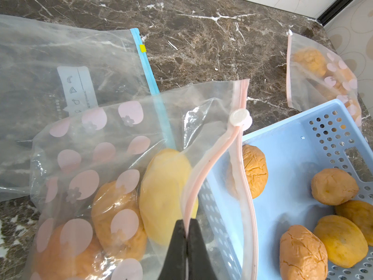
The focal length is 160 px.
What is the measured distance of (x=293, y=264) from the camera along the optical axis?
227 millimetres

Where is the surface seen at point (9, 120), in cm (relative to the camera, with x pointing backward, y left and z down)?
(-19.9, 22.6, -2.3)

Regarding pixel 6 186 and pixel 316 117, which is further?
pixel 316 117

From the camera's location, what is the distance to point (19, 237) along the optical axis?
17.3 cm

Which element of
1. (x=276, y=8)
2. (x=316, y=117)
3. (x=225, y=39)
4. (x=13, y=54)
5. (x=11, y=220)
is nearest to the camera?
(x=11, y=220)

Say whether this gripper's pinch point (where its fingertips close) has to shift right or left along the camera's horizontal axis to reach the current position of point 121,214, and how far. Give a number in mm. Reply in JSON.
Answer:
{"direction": "left", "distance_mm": 60}

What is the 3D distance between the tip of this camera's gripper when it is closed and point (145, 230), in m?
0.070

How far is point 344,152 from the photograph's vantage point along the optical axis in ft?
1.076

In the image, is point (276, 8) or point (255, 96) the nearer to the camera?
point (255, 96)

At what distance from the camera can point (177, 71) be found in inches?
12.16

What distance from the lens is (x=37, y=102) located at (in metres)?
0.214

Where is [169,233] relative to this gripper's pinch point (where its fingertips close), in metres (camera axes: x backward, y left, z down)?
(-0.040, 0.015, 0.025)

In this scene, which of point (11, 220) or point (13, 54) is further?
point (13, 54)

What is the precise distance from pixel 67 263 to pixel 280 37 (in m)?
0.645

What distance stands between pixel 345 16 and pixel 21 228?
1.035 metres

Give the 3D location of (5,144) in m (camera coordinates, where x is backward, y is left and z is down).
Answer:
(-0.191, 0.222, 0.005)

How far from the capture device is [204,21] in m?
0.382

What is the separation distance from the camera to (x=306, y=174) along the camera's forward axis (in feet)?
1.098

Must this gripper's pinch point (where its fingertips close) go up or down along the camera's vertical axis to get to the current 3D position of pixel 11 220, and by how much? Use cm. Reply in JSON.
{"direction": "down", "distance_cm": 3.5}

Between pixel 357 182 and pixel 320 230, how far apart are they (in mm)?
137

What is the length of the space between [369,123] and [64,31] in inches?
31.85

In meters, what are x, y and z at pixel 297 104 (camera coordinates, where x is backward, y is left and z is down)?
(-0.347, -0.245, -0.073)

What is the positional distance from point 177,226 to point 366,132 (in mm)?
663

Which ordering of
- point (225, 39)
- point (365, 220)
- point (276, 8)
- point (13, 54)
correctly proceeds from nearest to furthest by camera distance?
point (13, 54) < point (365, 220) < point (225, 39) < point (276, 8)

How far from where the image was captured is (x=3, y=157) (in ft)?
0.613

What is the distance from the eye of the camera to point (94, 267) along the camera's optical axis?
129mm

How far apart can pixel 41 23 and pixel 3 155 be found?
0.202 m
